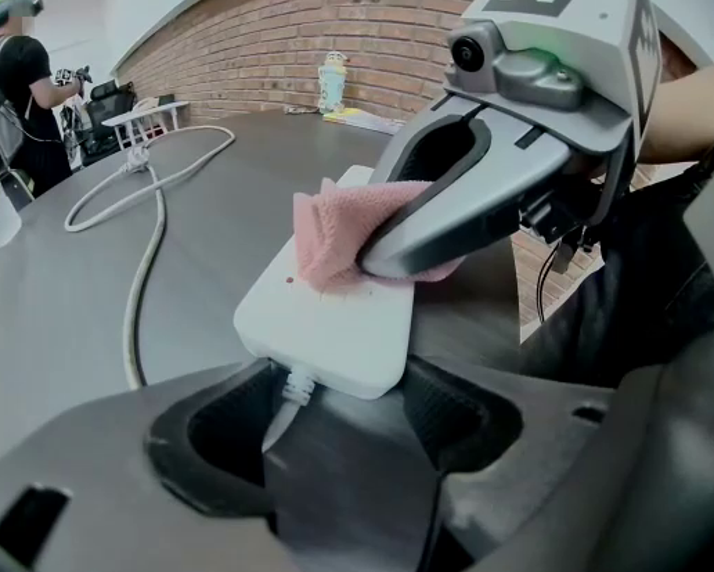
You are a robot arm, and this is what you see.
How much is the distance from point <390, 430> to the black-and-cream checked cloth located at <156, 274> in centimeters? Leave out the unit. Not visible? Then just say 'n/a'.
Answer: n/a
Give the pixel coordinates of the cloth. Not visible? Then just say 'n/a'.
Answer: <334, 226>
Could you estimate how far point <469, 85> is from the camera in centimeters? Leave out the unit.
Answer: 8.9
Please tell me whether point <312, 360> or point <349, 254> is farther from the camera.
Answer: point <349, 254>
